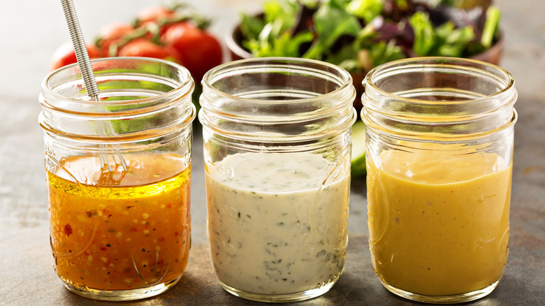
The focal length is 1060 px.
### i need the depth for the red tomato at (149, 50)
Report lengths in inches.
29.7 inches

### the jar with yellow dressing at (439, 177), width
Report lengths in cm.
6.4 centimeters

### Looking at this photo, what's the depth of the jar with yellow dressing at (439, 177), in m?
0.467 meters

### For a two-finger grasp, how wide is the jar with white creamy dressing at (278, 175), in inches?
2.5 inches

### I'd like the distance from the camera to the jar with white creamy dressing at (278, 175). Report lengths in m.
0.475 meters

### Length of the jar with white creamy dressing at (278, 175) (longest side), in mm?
110 millimeters

